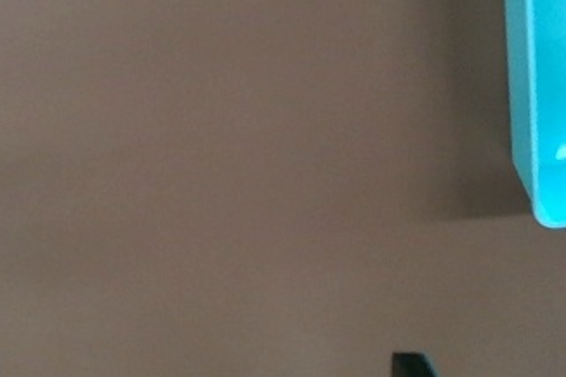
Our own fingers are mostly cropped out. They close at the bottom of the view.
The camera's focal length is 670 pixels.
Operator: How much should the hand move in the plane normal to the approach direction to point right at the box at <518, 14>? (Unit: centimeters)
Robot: 21 centimeters right, 10 centimeters up
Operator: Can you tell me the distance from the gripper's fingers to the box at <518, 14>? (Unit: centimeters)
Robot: 41 centimeters
